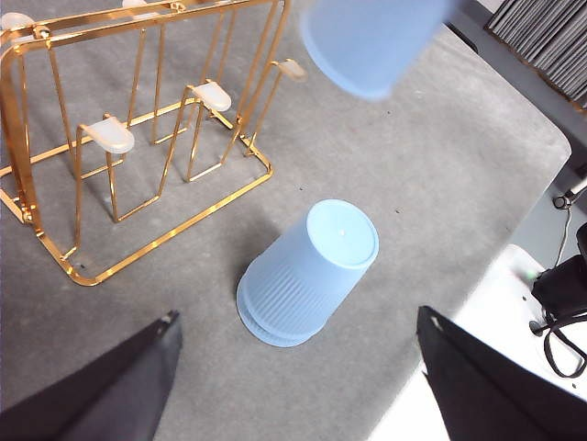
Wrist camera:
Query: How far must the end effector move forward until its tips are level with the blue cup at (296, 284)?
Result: About 6.3 inches.
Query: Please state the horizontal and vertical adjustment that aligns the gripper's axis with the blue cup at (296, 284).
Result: 0.1 inches to the left / 3.0 inches down.
